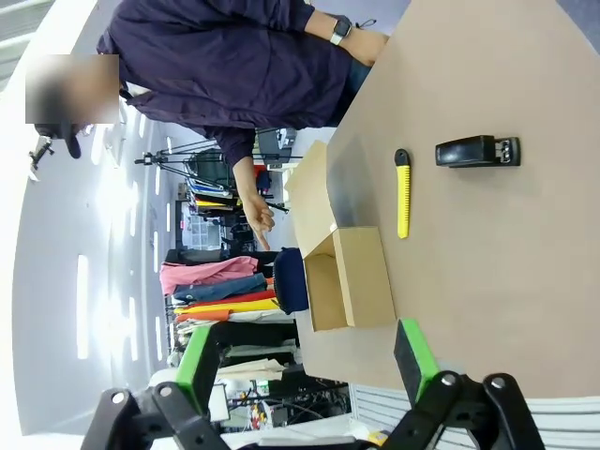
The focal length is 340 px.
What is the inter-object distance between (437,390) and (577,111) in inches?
12.17

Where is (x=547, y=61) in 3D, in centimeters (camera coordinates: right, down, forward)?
(25.3, -17.4, 25.1)

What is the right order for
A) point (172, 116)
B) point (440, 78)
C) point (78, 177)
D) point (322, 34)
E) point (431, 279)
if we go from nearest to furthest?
point (440, 78), point (431, 279), point (322, 34), point (172, 116), point (78, 177)

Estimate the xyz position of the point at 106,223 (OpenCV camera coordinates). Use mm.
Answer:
(-2623, -110, 4088)

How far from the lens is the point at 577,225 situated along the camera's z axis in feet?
0.81

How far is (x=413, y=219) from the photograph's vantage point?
525 millimetres

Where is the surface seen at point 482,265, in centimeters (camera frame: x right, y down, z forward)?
(22.7, 4.2, 38.3)

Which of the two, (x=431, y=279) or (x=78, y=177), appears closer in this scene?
(x=431, y=279)

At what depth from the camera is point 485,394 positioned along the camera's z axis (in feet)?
0.28

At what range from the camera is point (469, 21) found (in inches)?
13.58

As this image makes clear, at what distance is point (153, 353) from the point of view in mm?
5794

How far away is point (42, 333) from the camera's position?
2.10 metres

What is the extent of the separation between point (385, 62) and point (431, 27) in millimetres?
141

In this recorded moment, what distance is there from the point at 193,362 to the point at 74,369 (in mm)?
3482

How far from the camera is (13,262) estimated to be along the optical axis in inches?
72.15

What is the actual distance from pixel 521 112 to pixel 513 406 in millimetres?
340

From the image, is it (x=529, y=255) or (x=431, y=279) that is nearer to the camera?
(x=529, y=255)

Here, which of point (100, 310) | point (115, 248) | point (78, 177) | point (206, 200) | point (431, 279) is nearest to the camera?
point (431, 279)

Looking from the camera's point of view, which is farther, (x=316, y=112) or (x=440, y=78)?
(x=316, y=112)

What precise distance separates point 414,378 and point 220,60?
706 millimetres

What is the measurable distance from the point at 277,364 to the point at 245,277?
0.63 metres

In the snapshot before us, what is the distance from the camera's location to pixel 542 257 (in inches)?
11.51

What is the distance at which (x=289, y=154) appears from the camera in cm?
420.5
